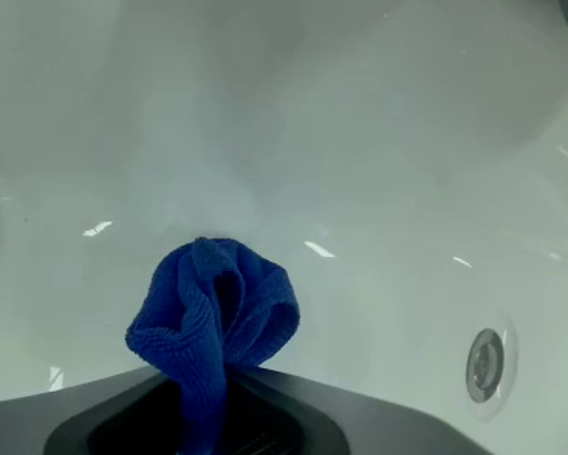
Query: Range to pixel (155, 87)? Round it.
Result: Approximately 14 cm.
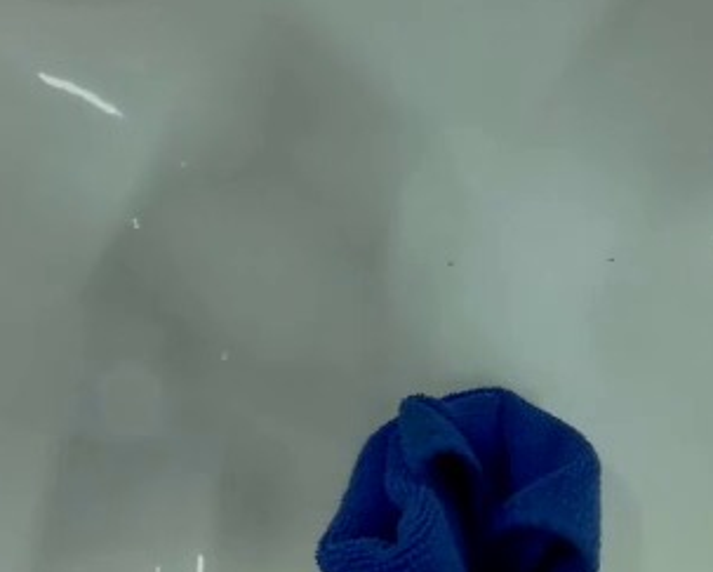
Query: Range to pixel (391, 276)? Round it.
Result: Approximately 12 cm.
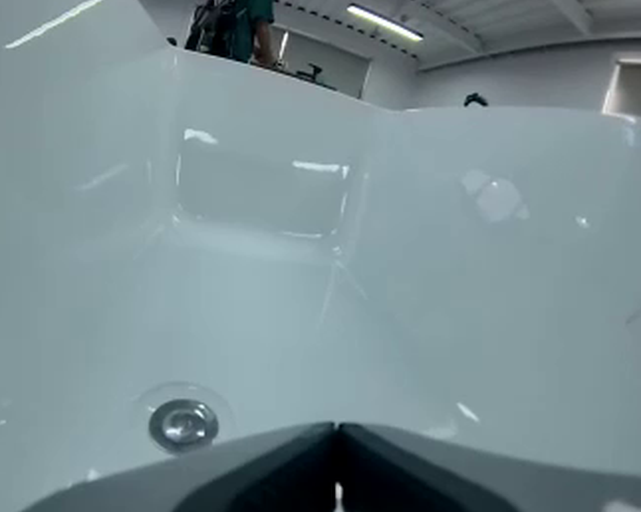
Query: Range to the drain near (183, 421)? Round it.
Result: Approximately 26 cm.
